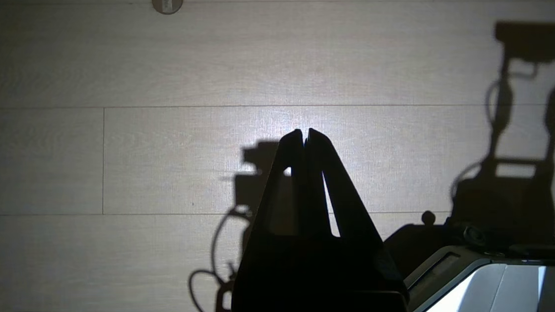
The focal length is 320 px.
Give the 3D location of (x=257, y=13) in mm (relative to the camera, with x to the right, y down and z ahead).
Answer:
(-38, -269, 605)

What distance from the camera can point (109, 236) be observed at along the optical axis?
588 mm

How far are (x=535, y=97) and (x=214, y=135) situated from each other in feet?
1.983

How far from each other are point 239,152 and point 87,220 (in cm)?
30.9

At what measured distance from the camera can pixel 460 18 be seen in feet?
1.989

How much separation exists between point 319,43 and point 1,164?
0.638 m

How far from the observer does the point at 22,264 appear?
58.9 cm

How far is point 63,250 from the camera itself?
23.18 inches

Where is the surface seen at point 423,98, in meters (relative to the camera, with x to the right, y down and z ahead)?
(0.272, -0.106, 0.600)

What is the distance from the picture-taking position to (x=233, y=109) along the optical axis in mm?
598

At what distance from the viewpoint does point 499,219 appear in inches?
23.23

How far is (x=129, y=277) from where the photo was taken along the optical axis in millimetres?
585

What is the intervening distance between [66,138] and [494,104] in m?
0.803

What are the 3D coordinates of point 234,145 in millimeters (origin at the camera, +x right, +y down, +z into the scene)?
(-80, -20, 595)

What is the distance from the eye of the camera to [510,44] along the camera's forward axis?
23.81 inches

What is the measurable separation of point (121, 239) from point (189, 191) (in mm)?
153

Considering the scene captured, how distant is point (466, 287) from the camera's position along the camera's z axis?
1.124 feet

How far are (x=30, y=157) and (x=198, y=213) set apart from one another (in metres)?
0.333
